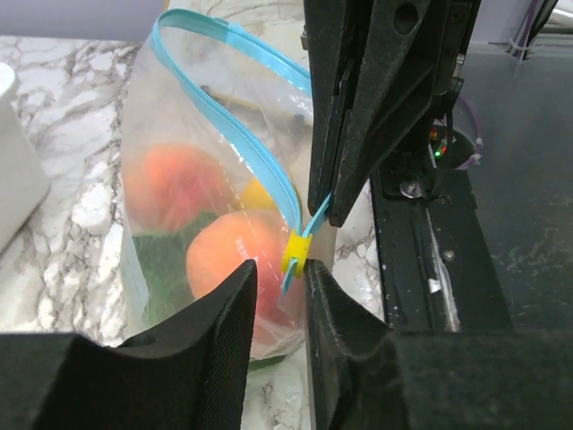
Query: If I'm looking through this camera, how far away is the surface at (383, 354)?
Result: 3.7 centimeters
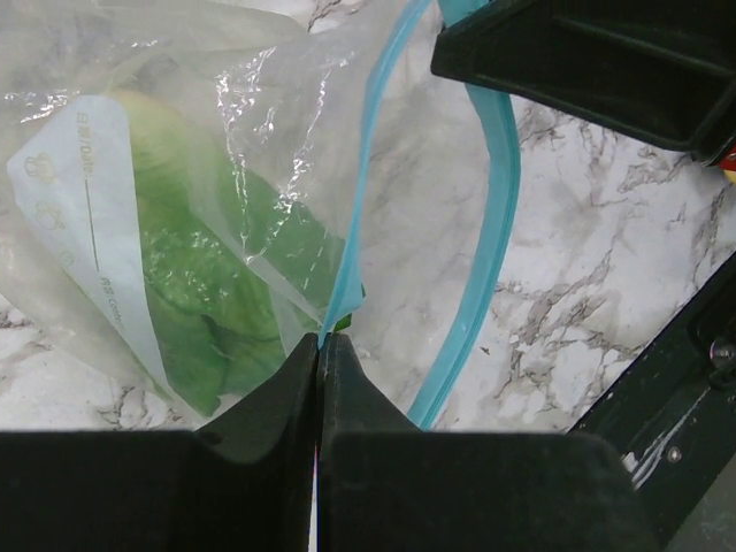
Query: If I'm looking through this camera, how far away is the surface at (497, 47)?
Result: 14.9 centimeters
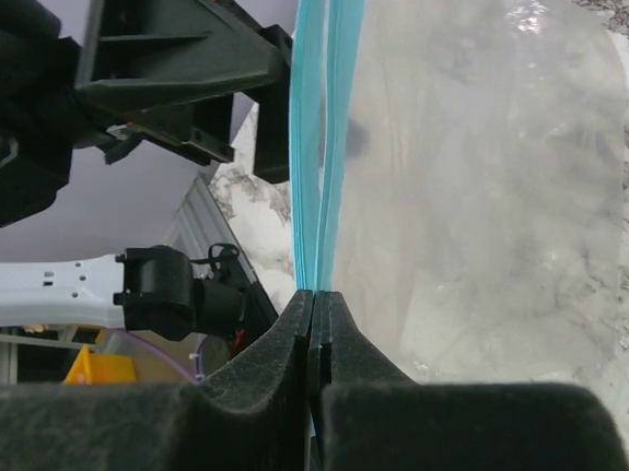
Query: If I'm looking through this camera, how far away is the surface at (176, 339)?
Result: 52.2 centimeters
